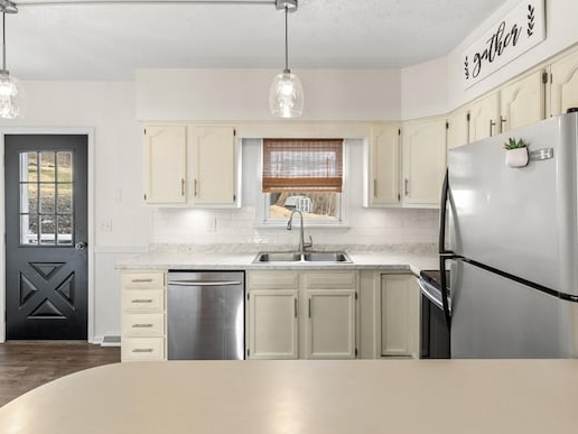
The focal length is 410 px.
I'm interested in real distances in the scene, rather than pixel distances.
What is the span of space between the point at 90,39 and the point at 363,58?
2011 millimetres

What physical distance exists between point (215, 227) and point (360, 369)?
9.55ft

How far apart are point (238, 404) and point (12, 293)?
13.2 feet

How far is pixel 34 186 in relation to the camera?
3.89 metres

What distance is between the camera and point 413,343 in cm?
309

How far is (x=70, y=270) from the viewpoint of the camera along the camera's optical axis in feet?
12.8

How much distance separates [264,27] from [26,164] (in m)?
2.75

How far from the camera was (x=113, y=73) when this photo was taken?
3.64 m

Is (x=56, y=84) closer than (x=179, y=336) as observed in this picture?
No

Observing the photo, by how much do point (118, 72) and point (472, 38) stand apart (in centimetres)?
285

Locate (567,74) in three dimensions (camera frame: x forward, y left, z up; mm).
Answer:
(1796, -1203, 616)

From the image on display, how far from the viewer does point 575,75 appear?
1.75 m

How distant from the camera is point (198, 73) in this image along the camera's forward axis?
11.3ft

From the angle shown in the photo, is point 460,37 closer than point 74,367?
Yes

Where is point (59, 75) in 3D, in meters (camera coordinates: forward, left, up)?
(3.71, 2.08, 1.28)

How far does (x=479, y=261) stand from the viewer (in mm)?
1565

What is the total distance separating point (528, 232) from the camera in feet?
4.14

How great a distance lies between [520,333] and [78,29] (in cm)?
301

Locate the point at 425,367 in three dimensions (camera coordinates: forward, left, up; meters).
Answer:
(1.02, -0.33, -0.37)

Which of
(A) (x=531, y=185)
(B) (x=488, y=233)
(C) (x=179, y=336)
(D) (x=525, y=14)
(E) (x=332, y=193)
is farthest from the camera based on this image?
(E) (x=332, y=193)

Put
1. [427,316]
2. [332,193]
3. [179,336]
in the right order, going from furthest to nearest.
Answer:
1. [332,193]
2. [179,336]
3. [427,316]

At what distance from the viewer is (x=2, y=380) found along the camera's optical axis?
3122mm
